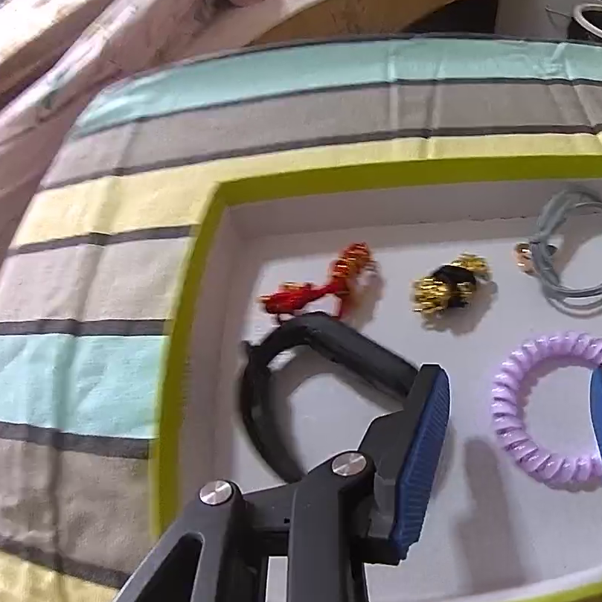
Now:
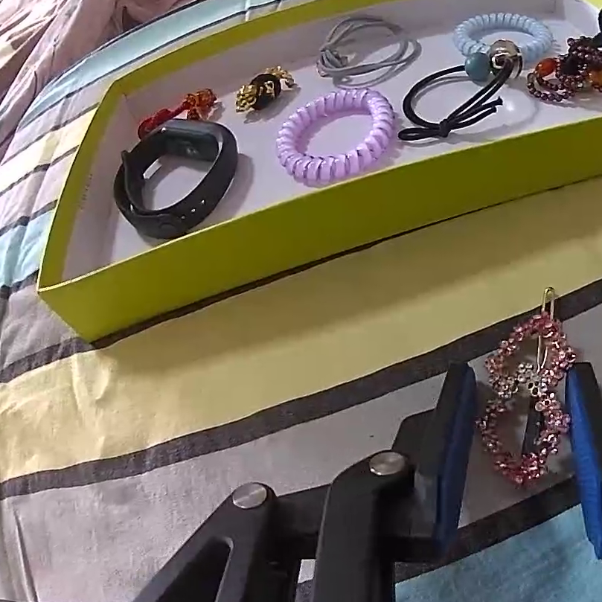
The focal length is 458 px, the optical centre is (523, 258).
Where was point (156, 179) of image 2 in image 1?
[290, 380]
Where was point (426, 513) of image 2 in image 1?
on the gripper
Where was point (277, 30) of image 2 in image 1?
[468, 182]
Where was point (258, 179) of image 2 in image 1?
[461, 447]
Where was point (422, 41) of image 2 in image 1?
out of view
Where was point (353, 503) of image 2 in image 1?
on the gripper
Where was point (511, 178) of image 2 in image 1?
out of view
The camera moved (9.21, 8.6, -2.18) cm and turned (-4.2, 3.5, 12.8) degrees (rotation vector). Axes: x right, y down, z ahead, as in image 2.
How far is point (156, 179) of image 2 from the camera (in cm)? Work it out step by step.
In image 1: (290, 380)
Lens distortion: too large to triangulate
Depth: about 15.9 cm
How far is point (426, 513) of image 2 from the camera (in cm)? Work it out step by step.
In image 1: it moves with the camera, so can't triangulate
Depth: about 6.8 cm
